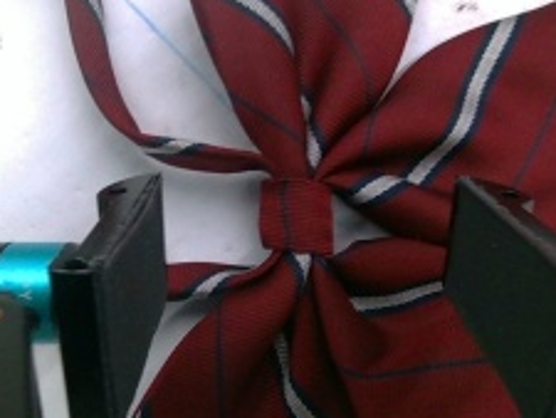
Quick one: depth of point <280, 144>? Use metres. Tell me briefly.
The distance from the camera to point <280, 144> is 0.115m.

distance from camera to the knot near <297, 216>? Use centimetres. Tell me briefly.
Seen from the camera, the knot near <297, 216> lies at a depth of 11.4cm.

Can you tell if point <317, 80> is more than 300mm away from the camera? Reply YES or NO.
NO

